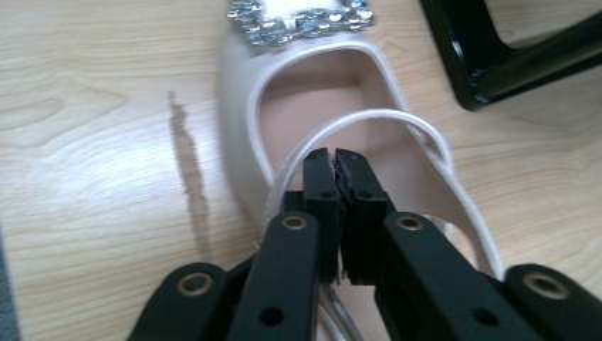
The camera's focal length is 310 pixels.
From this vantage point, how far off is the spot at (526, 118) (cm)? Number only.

20.6

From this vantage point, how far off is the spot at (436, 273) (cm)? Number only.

5.8

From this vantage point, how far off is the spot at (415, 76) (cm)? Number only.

18.6

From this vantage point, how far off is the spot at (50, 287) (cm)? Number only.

12.3

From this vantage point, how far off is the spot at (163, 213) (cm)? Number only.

13.9

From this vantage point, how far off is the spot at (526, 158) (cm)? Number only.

20.1

